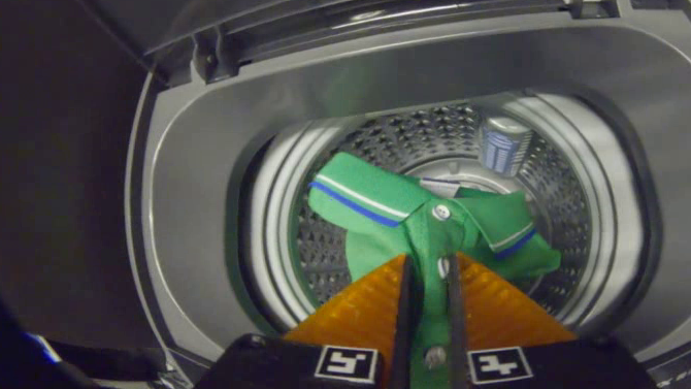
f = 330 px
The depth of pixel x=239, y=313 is 21.0 centimeters.
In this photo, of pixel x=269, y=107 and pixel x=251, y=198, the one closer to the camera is pixel x=269, y=107.
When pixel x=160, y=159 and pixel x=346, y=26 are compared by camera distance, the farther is pixel x=160, y=159.
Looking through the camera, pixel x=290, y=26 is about 17.5 centimeters away.
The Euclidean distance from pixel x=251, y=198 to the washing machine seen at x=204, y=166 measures 4.9 centimeters.
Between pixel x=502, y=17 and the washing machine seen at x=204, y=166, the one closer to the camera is pixel x=502, y=17.
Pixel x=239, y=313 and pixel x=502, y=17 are 26.8 centimeters apart.
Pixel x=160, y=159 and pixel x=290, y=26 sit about 13.3 centimeters from each other.
